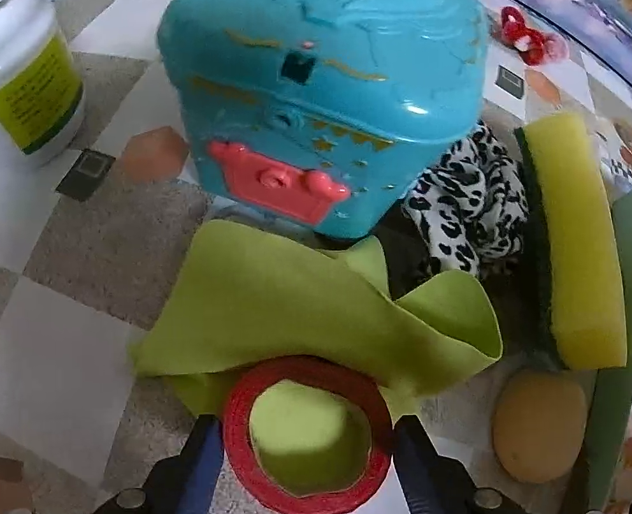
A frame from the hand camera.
In camera coordinates, pixel (498,234) has a depth of twelve centimetres.
The range from the camera to pixel (432,173) is thirteen centimetres.
By my estimate, pixel (67,189) is fourteen centimetres from the camera.
The distance between the lens and pixel (183,186) is fifteen centimetres.
Pixel (183,186) and pixel (67,189) are five centimetres apart.
The depth at pixel (574,182) is twelve centimetres.
The range from the camera to pixel (553,446) is twelve centimetres.
